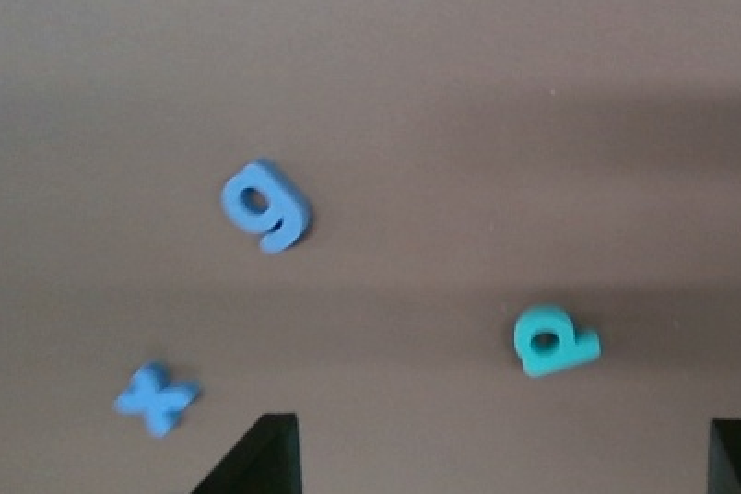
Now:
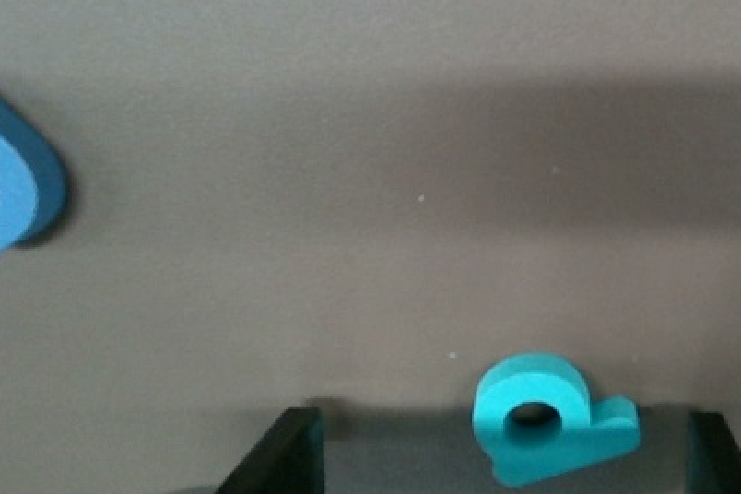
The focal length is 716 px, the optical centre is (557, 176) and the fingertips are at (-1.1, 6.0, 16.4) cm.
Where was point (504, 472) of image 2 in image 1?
[529, 368]
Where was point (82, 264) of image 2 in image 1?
[315, 255]
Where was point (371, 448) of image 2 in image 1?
[455, 356]
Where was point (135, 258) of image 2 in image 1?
[344, 251]
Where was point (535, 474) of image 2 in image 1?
[547, 369]
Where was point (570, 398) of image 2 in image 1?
[565, 331]
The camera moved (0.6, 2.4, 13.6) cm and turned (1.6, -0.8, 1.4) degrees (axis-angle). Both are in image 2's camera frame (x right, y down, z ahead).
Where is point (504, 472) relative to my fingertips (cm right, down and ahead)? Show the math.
In image 1: (529, 368)
Lens distortion: small
Without the rotation = (529, 368) rotated by (-1.6, 0.8, -1.4) degrees = (544, 390)
Parallax in y = 390 - 472 = -82 px
Pixels from centre = 390 - 176 = 214 px
Depth = (focal length · move down - pixels from centre · move ahead) / parallax = (716 · 2.4 - 214 · 13.6) / (-82) = (1718.4 - 2910.4) / (-82) = -1192 / (-82) = 14.5 cm
Right of the camera = (x - centre x) · depth / focal length = (504 - 557) · 14.5 / 716 = -1.1 cm
Down from the camera = (y - centre y) · depth / focal length = (472 - 176) · 14.5 / 716 = 6.0 cm
Offset = (right, down, depth) - fingertips = (-1.1, 6.0, 14.5) - (-1.1, 6.0, 16.4) = (0.0, 0.0, -1.9) cm
Between the fingers? yes
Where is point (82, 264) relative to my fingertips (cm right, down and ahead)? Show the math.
In image 1: (315, 255)
Lens distortion: small
Without the rotation = (315, 255) rotated by (-1.6, 0.8, -1.4) degrees = (327, 281)
Parallax in x = 327 - 82 = 245 px
Pixels from centre = 327 - 557 = -230 px
Depth = (focal length · move right - pixels from centre · move ahead) / parallax = (716 · 0.6 - (-230) · 13.6) / 245 = (429.6 - (-3128)) / 245 = 3557.6 / 245 = 14.5 cm
Right of the camera ≈ -9.8 cm
Down from the camera ≈ 1.8 cm
Offset = (right, down, depth) - fingertips = (-9.8, 1.8, 14.5) - (-1.1, 6.0, 16.4) = (-8.7, -4.2, -1.9) cm
Between the fingers? no
